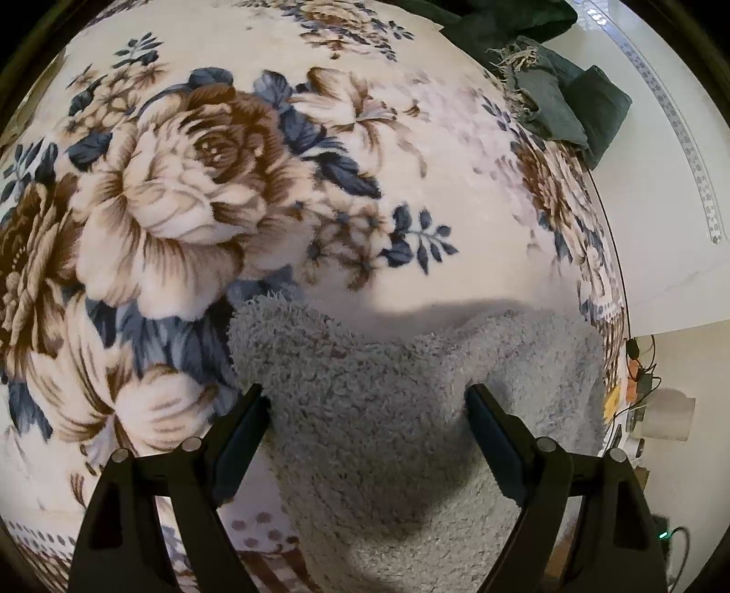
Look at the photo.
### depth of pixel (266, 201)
17.3 centimetres

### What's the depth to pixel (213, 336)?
15.2 centimetres

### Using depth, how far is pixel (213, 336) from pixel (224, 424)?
8.5 centimetres

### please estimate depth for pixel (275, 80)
18.2 centimetres

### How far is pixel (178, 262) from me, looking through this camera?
14.7 centimetres

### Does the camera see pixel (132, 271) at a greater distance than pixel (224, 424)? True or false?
true

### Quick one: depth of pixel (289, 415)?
10.8 centimetres

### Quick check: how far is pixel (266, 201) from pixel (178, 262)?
7.1 centimetres

